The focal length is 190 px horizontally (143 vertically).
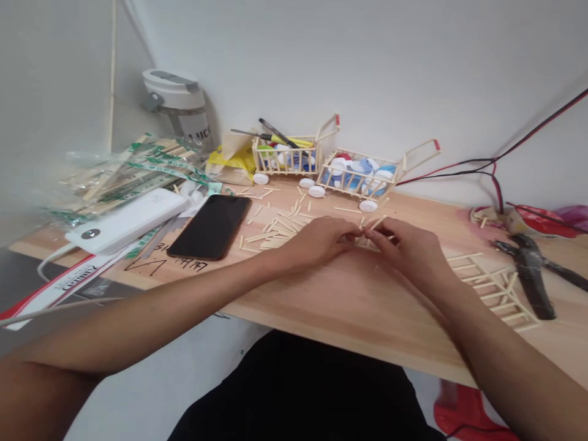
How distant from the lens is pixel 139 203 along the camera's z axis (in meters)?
0.309

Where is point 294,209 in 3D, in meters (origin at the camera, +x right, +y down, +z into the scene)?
(0.003, -0.027, 0.364)

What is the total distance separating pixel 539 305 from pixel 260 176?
1.693 ft

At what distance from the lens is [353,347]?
0.705 ft

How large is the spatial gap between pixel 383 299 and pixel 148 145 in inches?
19.13

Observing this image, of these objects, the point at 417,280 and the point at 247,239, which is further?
the point at 247,239

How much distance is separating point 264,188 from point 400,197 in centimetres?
29.6

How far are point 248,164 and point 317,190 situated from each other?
0.544 feet

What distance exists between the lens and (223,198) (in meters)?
0.369

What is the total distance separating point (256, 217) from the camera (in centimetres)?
34.8

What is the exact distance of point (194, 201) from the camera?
1.140 feet

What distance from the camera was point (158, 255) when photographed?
286 millimetres

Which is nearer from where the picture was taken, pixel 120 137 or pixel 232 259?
pixel 232 259

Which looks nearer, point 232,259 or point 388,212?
point 232,259

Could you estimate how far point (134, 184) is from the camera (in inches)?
12.67

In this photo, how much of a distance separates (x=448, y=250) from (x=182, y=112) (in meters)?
0.602

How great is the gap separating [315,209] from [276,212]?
7.6cm

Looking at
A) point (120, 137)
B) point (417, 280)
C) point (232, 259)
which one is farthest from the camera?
point (120, 137)

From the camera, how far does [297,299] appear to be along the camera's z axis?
25.0cm

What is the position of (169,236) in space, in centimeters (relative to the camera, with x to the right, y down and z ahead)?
(-18.9, 3.2, 30.8)

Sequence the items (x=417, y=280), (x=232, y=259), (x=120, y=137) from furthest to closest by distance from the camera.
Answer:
1. (x=120, y=137)
2. (x=232, y=259)
3. (x=417, y=280)

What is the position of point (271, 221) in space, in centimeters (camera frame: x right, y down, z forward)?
(-3.8, 0.3, 34.1)

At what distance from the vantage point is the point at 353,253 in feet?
1.015
